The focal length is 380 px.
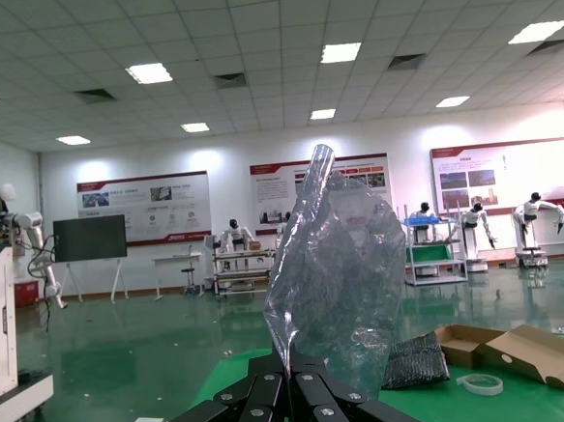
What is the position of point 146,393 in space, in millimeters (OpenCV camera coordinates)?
(-1090, 1472, 2989)

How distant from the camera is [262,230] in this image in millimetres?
8818

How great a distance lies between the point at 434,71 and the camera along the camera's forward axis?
6.604 metres

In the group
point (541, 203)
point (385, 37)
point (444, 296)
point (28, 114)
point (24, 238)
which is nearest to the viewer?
point (24, 238)

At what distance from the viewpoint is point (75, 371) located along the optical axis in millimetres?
3617

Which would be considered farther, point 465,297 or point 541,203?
point 541,203

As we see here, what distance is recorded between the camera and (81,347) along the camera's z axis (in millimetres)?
4480

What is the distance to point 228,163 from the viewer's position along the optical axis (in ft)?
29.437

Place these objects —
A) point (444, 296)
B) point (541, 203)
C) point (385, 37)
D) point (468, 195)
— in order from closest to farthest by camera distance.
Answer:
point (385, 37) → point (444, 296) → point (541, 203) → point (468, 195)

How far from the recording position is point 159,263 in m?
8.392

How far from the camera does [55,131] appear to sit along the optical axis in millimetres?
7755

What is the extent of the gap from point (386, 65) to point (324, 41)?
1449 mm

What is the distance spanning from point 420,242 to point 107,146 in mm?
7391

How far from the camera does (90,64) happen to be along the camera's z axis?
17.239ft

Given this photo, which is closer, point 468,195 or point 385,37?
point 385,37

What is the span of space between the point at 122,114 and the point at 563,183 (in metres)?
9.541

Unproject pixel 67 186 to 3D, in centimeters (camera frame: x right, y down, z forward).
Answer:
(-518.6, -58.6, 894.8)

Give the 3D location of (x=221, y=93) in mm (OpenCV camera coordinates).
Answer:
(-1079, -2085, 6683)

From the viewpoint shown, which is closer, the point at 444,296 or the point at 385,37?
the point at 385,37

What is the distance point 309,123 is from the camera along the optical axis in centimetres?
876.0

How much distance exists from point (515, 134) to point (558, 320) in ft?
19.284

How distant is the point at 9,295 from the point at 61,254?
18.168 feet

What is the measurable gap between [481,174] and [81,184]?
9.339 m
